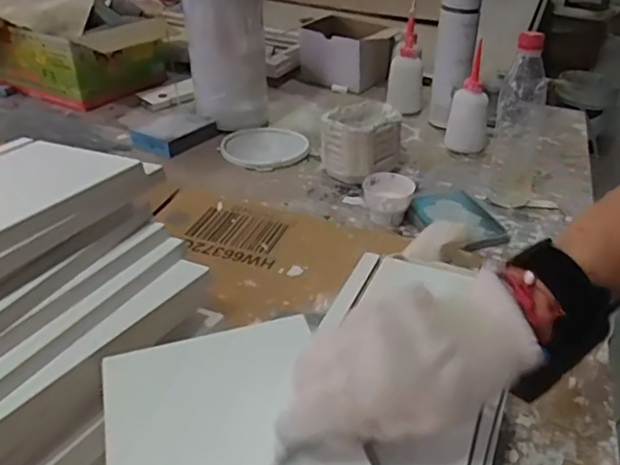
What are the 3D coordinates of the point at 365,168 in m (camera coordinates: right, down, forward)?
(0.077, -0.087, 0.771)

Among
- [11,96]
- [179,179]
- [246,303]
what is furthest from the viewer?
[11,96]

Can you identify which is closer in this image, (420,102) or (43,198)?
(43,198)

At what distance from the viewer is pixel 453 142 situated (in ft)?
2.891

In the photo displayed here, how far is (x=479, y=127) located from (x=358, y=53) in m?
0.297

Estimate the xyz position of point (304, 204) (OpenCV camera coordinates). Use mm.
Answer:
(-4, -36, 748)

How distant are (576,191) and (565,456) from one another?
48.1cm

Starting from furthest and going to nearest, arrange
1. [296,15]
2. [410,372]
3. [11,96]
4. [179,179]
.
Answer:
[296,15] → [11,96] → [179,179] → [410,372]

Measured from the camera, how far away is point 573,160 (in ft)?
2.834

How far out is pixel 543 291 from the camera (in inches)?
10.88

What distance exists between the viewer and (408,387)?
259 millimetres

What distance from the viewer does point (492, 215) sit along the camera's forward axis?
2.379ft

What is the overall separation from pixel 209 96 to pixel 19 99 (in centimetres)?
29.0

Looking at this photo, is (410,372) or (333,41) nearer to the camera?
(410,372)

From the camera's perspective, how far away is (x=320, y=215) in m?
0.727

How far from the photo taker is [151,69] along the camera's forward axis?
103.8 centimetres

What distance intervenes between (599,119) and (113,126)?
2.335 m

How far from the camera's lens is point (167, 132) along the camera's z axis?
861mm

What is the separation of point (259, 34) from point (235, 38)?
37 mm

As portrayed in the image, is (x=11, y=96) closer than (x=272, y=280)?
No

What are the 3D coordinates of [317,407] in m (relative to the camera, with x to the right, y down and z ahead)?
(0.004, 0.083, 0.272)

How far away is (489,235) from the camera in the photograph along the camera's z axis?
2.189 ft

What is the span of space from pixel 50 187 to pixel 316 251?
0.888 ft
